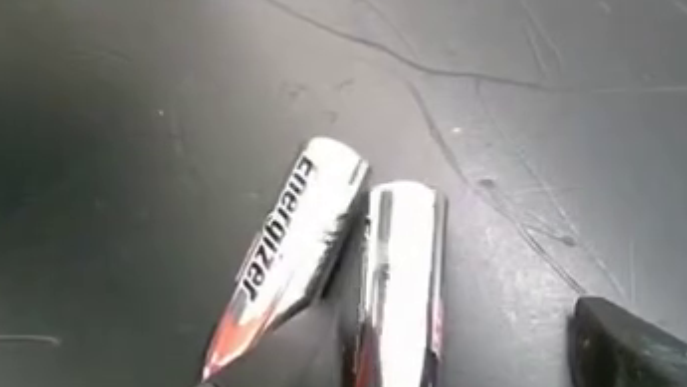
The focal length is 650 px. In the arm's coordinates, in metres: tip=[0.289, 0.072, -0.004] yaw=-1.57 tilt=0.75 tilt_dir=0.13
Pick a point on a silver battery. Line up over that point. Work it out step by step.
Silver battery: at (397, 336)
Spot straight below the gripper: (459, 331)
Gap right in the picture: about -0.010 m
Gap up in the picture: about -0.002 m
Picture right, in the arm's axes = (cos(yaw), sin(yaw)) = (cos(-1.57), sin(-1.57)) = (0.001, -1.000)
Picture up, in the arm's axes = (-sin(yaw), cos(yaw)) = (1.000, 0.001)
Move = gap right * picture right + gap up * picture up = -0.010 * (0.001, -1.000) + (-0.002) * (1.000, 0.001) = (-0.002, 0.010) m
Goal = tip + move = (0.289, 0.072) + (-0.002, 0.010) = (0.287, 0.082) m
Length of the move = sqrt((-0.002)^2 + 0.010^2) = 0.010 m
Lined up to begin with (within 0.02 m)? 0.010 < 0.02, so yes
